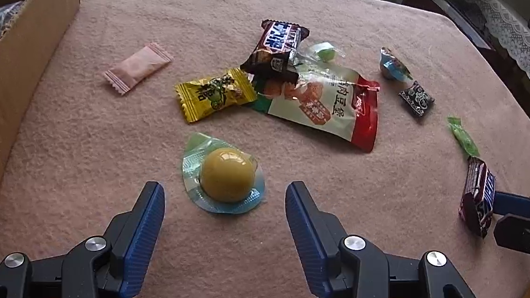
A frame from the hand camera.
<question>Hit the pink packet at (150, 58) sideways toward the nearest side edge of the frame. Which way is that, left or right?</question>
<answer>left</answer>
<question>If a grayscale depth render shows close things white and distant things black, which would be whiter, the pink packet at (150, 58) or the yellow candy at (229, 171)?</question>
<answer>the yellow candy</answer>
